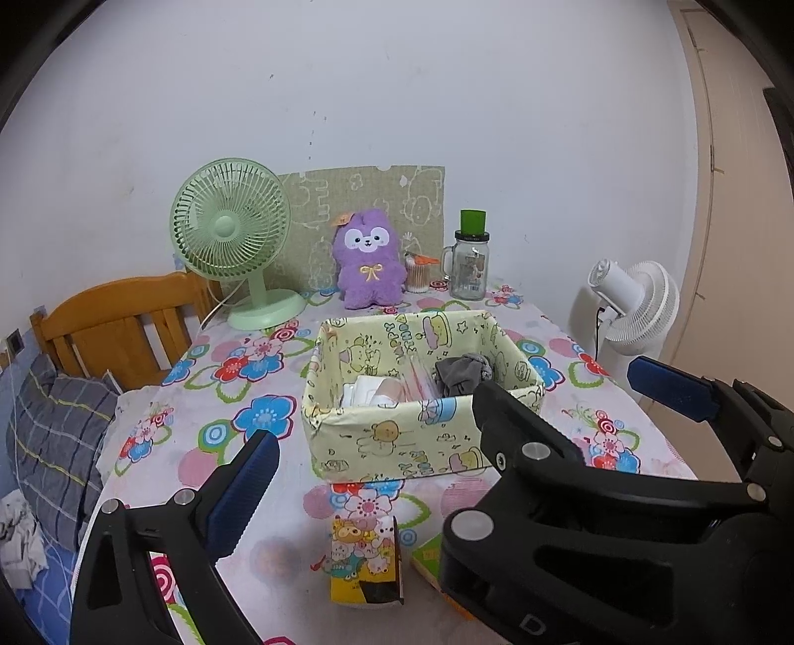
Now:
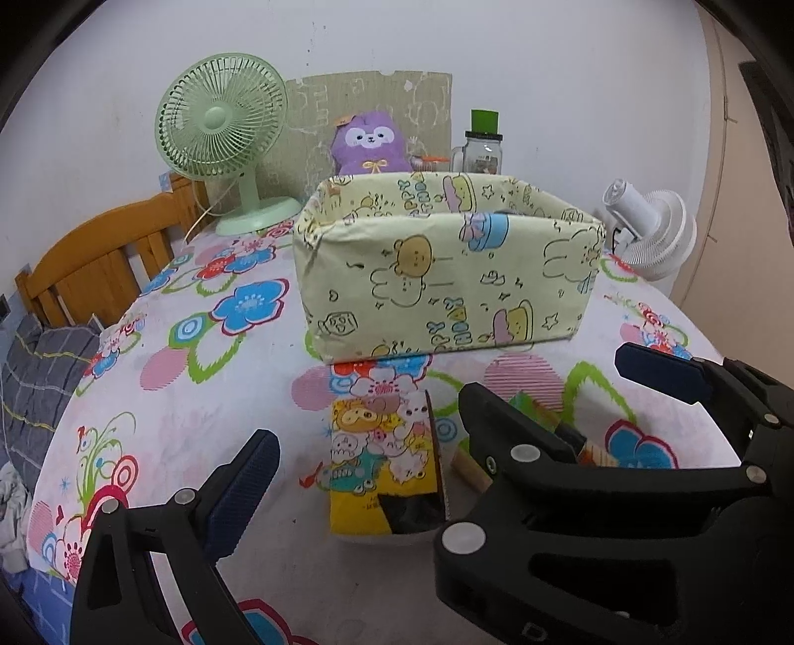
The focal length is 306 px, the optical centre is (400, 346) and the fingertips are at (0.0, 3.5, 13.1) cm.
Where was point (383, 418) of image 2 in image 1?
[365, 533]
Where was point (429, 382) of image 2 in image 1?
[400, 502]
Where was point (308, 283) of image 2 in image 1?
[313, 443]
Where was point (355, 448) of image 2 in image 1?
[346, 553]
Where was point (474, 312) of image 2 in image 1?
[433, 457]
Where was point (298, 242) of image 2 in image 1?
[305, 419]
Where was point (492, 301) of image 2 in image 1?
[446, 450]
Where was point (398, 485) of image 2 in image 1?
[372, 576]
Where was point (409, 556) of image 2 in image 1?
[380, 615]
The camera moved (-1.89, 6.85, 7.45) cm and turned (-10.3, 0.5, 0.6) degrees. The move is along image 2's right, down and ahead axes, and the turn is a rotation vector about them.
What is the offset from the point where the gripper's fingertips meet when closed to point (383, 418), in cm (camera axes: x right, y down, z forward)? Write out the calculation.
Same point in image 1: (365, 533)
Lens distortion: too large to triangulate
Depth ≈ 14.5 cm
Right of the camera = (x - centre x) * depth / focal length = (383 - 400) * 14.5 / 306 = -0.8 cm
Down from the camera = (y - centre y) * depth / focal length = (418 - 346) * 14.5 / 306 = 3.4 cm
From the fingertips = (right, down, depth) - fingertips = (-0.8, 3.4, 14.5) - (0.0, 3.5, 13.1) = (-0.8, -0.1, 1.4) cm
Between the fingers? maybe
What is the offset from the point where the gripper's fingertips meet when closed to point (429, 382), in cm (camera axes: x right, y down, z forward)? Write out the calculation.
Same point in image 1: (400, 502)
Lens distortion: too large to triangulate
Depth ≈ 19.2 cm
Right of the camera = (x - centre x) * depth / focal length = (429 - 400) * 19.2 / 306 = 1.8 cm
Down from the camera = (y - centre y) * depth / focal length = (382 - 346) * 19.2 / 306 = 2.3 cm
From the fingertips = (right, down, depth) - fingertips = (1.8, 2.3, 19.2) - (0.0, 3.5, 13.1) = (1.8, -1.2, 6.1) cm
Between the fingers? no
